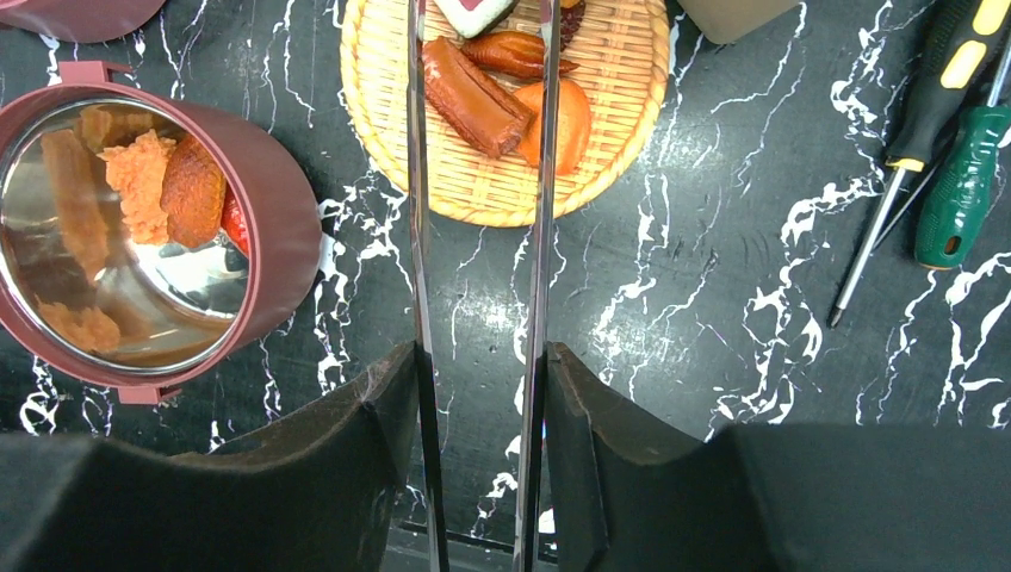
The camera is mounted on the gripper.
(1) What's the grasp width for the food @ (482, 110)? [m]
Solution: My estimate is 0.031 m.
(2) Where along the depth axis is the handle @ (956, 205), counting from the camera? [m]
Solution: Depth: 0.276 m.
(3) I'm wondering how far the handle @ (956, 205) is from the food @ (482, 110). [m]
Solution: approx 0.261 m
